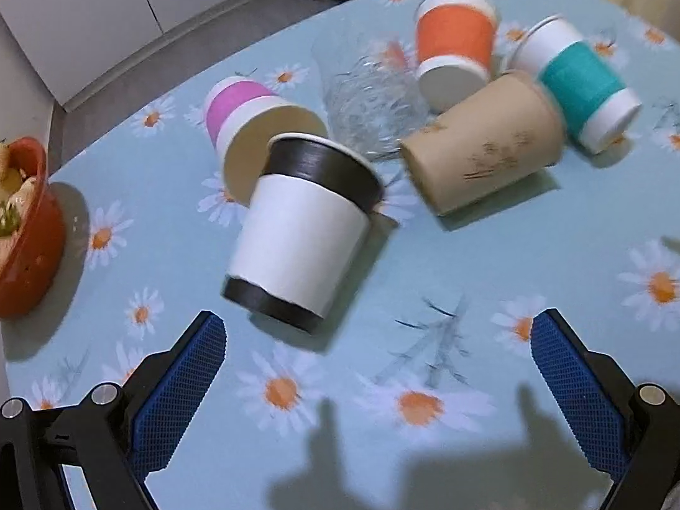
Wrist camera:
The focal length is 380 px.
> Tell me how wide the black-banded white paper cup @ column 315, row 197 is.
It's about 62 millimeters across.
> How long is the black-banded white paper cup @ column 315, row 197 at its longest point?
I'd guess 91 millimeters.
